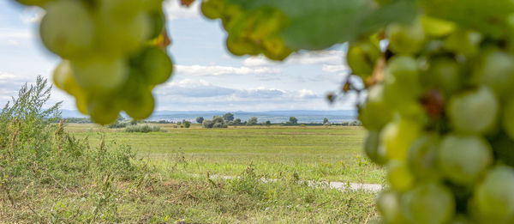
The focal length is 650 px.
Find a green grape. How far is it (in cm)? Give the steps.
Position in the image: (463, 158)
Opposite edges: (439, 160), (492, 154)
Apparent size = sqrt((492 - 439)**2 + (160 - 154)**2) = 53 px
Real size ~ 1.7 cm
Depth = focal length * real size / apparent size = 650 * 1.7 / 53 = 20.8 cm
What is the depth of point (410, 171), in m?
0.209
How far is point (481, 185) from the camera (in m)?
0.208
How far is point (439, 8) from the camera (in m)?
0.208
